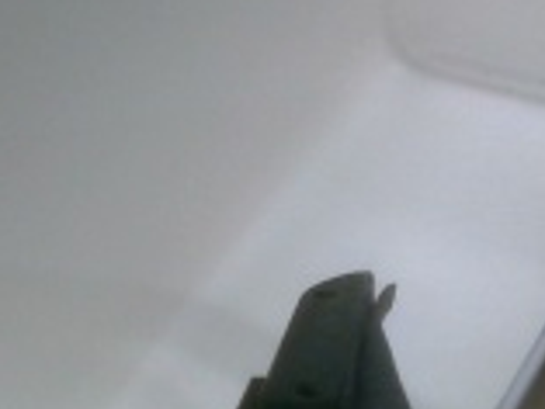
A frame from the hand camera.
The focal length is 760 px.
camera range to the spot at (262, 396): 2.9 inches
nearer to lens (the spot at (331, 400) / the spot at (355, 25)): the spot at (331, 400)
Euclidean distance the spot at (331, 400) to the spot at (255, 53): 9.4 inches
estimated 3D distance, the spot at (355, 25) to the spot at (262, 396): 10.5 inches
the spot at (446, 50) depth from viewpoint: 12.3 inches
